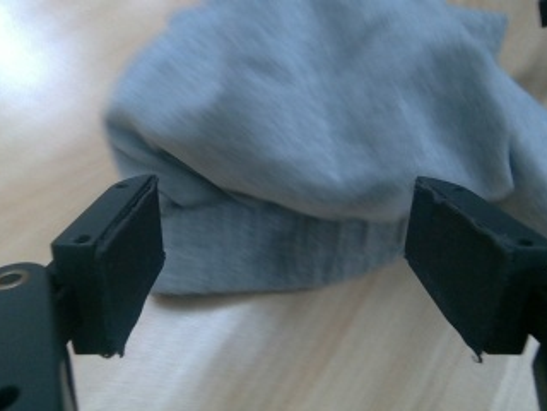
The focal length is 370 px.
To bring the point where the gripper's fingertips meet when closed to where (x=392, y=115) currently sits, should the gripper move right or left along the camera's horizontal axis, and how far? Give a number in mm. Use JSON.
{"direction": "right", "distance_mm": 33}

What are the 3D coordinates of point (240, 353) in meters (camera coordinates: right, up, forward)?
(-0.015, -0.066, 0.166)

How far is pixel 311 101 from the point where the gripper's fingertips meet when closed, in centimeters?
3.0

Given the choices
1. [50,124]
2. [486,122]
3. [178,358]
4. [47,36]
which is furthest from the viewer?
[47,36]

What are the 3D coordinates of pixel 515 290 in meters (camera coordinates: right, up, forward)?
(0.044, -0.016, 0.069)

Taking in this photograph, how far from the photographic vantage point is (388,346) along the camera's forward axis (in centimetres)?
17.2

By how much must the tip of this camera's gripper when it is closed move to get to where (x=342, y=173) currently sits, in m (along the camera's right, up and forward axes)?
(0.020, 0.005, 0.007)

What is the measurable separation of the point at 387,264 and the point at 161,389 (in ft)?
0.40

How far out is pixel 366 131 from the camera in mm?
112

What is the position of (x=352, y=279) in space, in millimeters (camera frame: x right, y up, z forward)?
(40, -37, 187)

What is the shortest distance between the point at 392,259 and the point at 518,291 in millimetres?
127

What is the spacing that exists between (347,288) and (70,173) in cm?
16.5

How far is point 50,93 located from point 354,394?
252 mm

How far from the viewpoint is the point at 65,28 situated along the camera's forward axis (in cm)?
27.4

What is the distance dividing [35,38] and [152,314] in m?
0.23

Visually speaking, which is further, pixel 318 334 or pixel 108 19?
pixel 108 19

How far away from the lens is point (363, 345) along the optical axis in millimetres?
172

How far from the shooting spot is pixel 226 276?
0.575 feet

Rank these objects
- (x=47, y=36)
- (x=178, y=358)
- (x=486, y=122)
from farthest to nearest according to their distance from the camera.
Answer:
(x=47, y=36)
(x=178, y=358)
(x=486, y=122)

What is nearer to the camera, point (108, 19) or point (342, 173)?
point (342, 173)

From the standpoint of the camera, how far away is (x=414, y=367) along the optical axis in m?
0.17

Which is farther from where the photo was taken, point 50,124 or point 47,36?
point 47,36

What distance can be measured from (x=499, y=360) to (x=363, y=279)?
7.0 centimetres

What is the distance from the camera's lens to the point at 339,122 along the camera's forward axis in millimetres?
121

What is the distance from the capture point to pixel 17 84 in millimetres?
241

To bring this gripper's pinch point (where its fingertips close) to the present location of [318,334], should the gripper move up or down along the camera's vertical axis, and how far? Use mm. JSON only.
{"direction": "down", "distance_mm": 64}

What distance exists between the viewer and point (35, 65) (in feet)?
0.82
